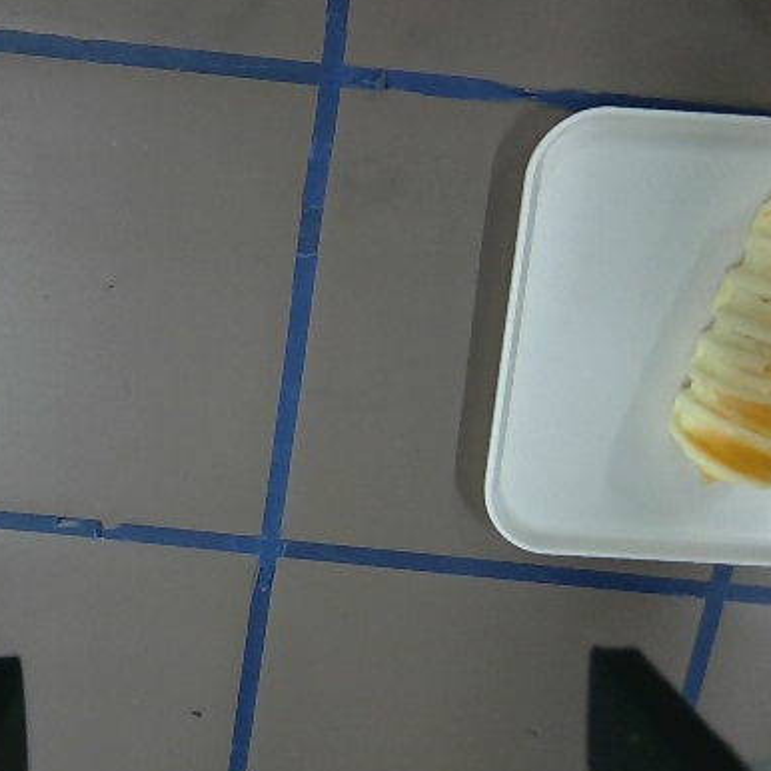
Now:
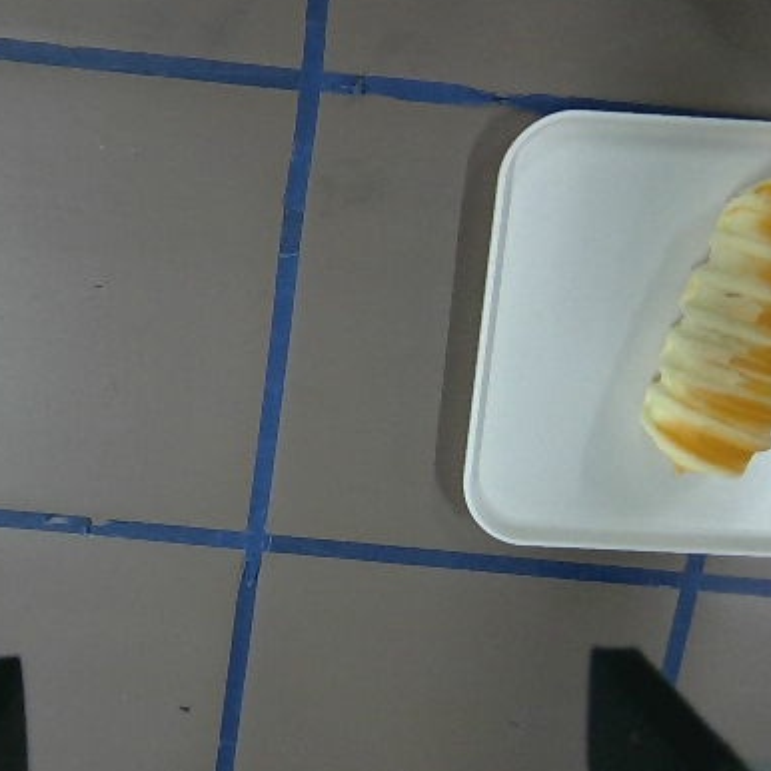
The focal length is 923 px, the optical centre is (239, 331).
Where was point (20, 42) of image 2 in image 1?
[30, 34]
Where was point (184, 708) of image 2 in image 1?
[196, 712]
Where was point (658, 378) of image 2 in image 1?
[688, 385]
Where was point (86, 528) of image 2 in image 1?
[97, 531]
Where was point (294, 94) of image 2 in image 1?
[313, 89]
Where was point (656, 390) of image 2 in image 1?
[685, 397]
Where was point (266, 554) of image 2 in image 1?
[281, 559]
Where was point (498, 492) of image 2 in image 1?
[520, 499]
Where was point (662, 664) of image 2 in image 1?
[684, 674]
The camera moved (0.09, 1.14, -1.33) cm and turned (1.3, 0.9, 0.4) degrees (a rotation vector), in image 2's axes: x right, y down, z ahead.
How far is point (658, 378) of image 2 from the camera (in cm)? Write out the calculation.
Match in image 1: (688, 385)
Lens distortion: small
Without the rotation = (688, 385) rotated by (-1.3, -0.9, -0.4) degrees = (671, 402)
Shift in y = 402 − 378 = 24 px
Pixels from centre = 402 − 331 = 71 px
Depth = (focal length × move down − pixels from centre × move ahead) / shift = (923 × 1.14 − 71 × (-1.33)) / 24 = (1052.22 − (-94.43)) / 24 = 1146.65 / 24 = 47.8 cm
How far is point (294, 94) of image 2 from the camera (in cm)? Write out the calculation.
Match in image 1: (313, 89)
Lens distortion: small
Without the rotation = (313, 89) rotated by (-1.3, -0.9, -0.4) degrees = (296, 111)
Shift in y = 111 − 94 = 17 px
Pixels from centre = 111 − 331 = -220 px
Depth = (focal length × move down − pixels from centre × move ahead) / shift = (923 × 1.14 − (-220) × (-1.33)) / 17 = (1052.22 − 292.6) / 17 = 759.62 / 17 = 44.7 cm
